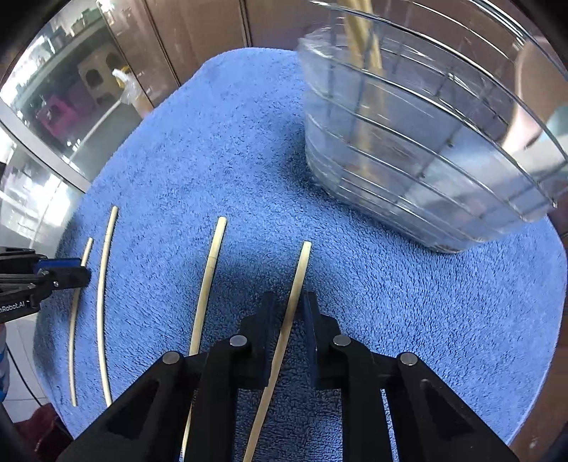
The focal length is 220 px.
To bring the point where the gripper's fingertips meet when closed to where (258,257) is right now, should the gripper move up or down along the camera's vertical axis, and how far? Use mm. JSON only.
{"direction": "up", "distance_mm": 27}

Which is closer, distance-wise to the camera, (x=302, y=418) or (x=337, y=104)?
(x=337, y=104)

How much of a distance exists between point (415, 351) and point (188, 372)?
0.134 m

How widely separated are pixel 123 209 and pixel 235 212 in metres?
0.114

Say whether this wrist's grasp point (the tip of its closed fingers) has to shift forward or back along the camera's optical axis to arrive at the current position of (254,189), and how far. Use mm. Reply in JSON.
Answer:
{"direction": "forward", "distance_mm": 22}

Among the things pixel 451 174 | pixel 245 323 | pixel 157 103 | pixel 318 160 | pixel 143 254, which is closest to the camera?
pixel 451 174

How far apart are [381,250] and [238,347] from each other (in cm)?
10.6

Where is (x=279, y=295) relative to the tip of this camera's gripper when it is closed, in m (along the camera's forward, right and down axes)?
(0.002, -0.007, -0.004)

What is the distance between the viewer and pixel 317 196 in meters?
0.148

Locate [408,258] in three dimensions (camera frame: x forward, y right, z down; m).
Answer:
(0.133, 0.081, 0.011)

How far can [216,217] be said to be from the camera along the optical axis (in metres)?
0.147

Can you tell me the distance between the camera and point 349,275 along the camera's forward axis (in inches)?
5.19

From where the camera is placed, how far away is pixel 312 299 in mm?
114

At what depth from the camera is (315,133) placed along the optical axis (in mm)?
100

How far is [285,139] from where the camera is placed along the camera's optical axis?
0.163 metres

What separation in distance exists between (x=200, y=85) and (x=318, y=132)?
208 millimetres

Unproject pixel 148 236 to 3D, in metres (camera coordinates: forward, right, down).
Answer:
(0.146, -0.110, -0.005)

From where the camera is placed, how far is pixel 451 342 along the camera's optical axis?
11.4cm

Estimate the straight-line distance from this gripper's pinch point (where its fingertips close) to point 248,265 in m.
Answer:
0.035

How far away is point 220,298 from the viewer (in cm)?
13.1

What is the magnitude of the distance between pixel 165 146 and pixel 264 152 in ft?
0.338

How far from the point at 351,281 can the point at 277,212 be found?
6.6 cm

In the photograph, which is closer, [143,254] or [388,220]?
[388,220]

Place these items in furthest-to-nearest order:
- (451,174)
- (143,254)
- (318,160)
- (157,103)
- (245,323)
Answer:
1. (157,103)
2. (143,254)
3. (318,160)
4. (245,323)
5. (451,174)

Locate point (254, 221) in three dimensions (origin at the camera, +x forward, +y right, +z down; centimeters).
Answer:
(14.5, -2.3, -1.4)

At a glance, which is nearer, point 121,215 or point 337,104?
point 337,104

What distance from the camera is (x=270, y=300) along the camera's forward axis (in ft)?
0.366
